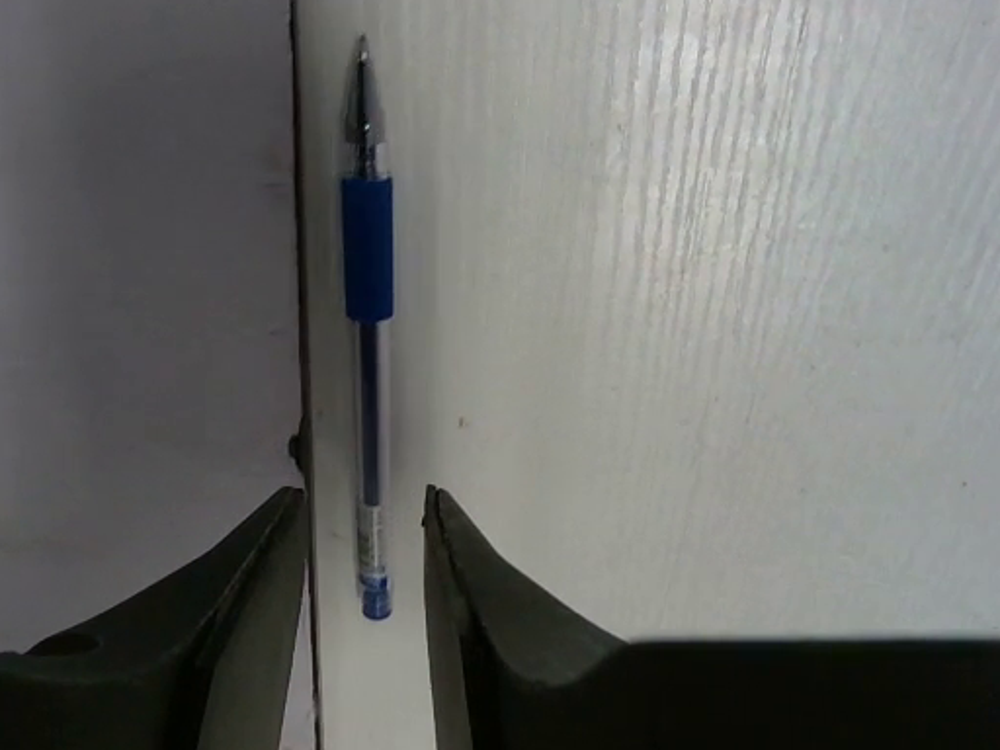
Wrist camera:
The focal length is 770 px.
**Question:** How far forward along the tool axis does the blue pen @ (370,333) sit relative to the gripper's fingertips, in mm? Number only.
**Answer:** 41

